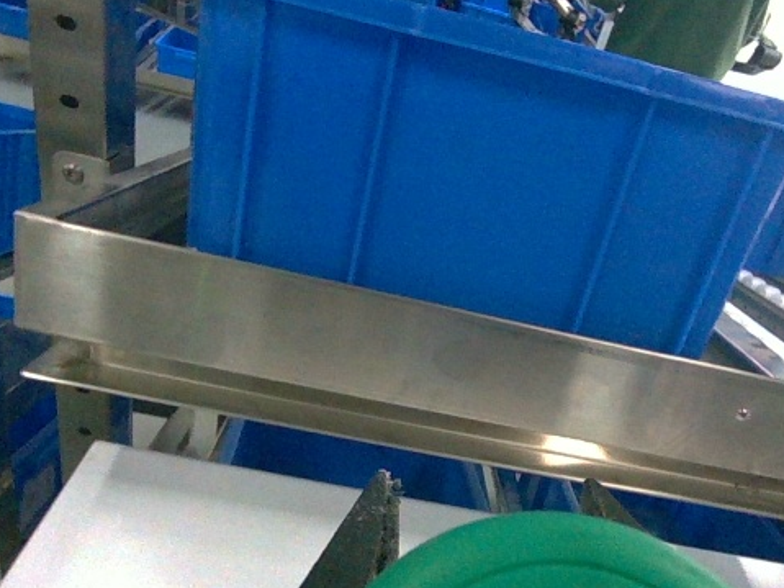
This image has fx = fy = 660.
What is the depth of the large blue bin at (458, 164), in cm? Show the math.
Actual size ~ 32.1 cm
Edges: (197, 99), (753, 238)
Size in pixels = sqrt((753 - 197)**2 + (238 - 99)**2) = 573 px
Depth = focal length * actual size / size in pixels = 660 * 32.1 / 573 = 37.0 cm
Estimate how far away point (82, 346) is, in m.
0.40
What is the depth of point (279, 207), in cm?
36.3
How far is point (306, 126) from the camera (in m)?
0.34
